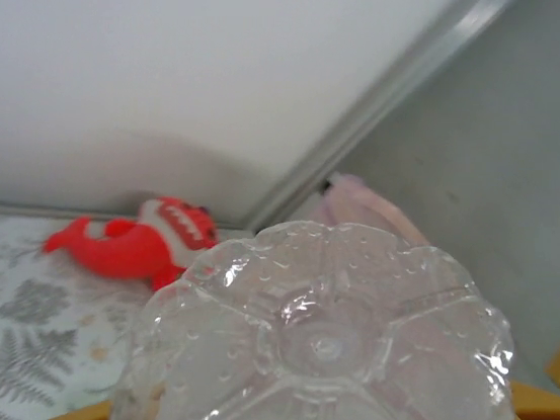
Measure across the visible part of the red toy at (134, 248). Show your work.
Real size ≈ 18.5 cm
Edges: (81, 263), (215, 228)
Size in pixels = √((215 − 81)² + (263 − 228)²) = 138 px
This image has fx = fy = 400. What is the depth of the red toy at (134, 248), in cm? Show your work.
Depth = focal length × real size / size in pixels = 400 × 18.5 / 138 = 53.6 cm
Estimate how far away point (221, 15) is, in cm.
49.4
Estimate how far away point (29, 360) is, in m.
0.387
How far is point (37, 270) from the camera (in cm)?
45.6
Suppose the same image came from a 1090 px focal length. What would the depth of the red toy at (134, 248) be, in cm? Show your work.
Depth = focal length × real size / size in pixels = 1090 × 18.5 / 138 = 146.1 cm
